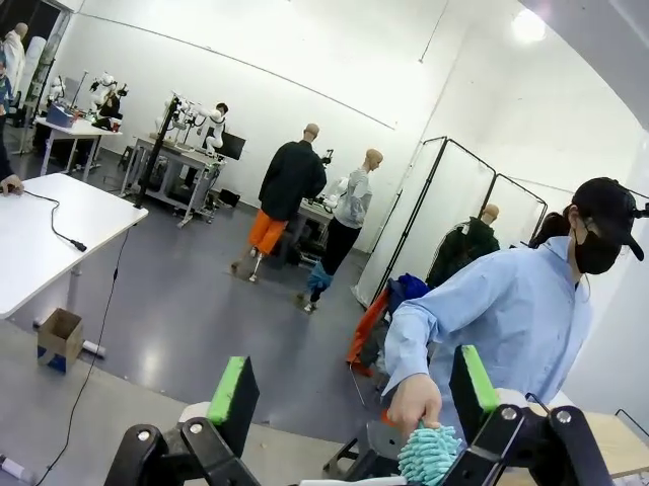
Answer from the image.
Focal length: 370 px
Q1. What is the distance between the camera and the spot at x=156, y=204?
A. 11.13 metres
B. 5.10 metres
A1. B. 5.10 metres

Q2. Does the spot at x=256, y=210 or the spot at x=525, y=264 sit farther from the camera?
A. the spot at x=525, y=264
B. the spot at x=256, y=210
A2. B. the spot at x=256, y=210

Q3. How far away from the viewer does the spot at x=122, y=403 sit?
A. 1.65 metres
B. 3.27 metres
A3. A. 1.65 metres

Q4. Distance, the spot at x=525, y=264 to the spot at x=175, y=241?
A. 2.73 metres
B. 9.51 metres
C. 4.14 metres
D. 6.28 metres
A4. C. 4.14 metres

